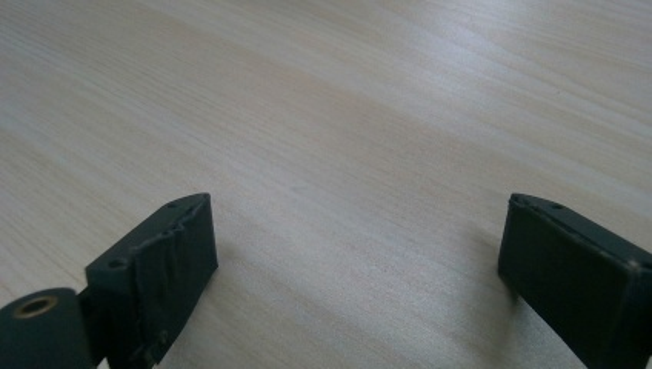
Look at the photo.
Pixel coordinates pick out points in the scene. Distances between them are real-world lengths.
The spot at pixel <542, 102> is how far from the spot at pixel <231, 154>? Roughly is fine.
about 12 cm
How far is the spot at pixel <176, 223> from me, looking through this camera? Roughly is fine.
about 7 cm
From the camera's point of view, is the spot at pixel <542, 102> more than 5.6 cm away?
yep
What's the distance from my viewpoint to the spot at pixel <243, 53>? Roughly is fine.
about 15 cm
At what distance from the camera does the spot at pixel <231, 154> appear? Roughly is fine.
about 12 cm
The spot at pixel <240, 113> and the spot at pixel <243, 53>: distance? Roughly is fine.
about 3 cm
Camera distance of the spot at pixel <297, 277>? Roughly is fine.
about 10 cm
